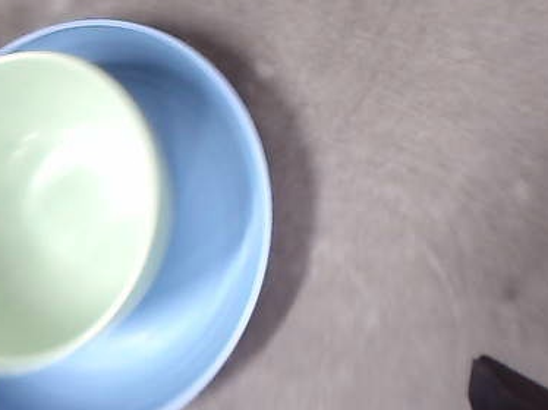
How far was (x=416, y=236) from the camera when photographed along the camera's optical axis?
279 millimetres

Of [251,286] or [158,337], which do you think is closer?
[251,286]

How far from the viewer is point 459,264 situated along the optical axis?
0.896 feet

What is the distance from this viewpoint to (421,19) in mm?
293

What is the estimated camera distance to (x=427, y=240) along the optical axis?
278mm

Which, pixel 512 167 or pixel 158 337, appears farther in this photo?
pixel 158 337

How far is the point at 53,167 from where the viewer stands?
322 millimetres

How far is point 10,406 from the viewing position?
0.30 m

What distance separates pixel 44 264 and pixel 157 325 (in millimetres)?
68

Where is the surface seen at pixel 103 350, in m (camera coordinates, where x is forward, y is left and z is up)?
(0.307, 0.081, -0.069)

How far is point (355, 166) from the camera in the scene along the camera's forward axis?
29.0cm

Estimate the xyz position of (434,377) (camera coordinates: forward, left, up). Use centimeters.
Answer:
(26.9, -6.4, -6.9)

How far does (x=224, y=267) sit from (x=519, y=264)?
0.396ft

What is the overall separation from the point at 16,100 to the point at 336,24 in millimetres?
150

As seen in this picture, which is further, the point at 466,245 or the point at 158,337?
the point at 158,337

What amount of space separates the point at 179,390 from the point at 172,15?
7.16 inches

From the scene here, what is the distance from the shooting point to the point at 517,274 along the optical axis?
0.876ft

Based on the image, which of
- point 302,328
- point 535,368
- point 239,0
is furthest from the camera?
point 239,0

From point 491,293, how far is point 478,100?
8.0 centimetres

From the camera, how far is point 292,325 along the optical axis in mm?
287

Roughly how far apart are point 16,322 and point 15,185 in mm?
72

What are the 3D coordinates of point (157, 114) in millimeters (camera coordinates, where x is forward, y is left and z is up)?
(321, 57, 44)

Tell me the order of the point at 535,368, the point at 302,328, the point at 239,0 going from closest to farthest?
the point at 535,368, the point at 302,328, the point at 239,0
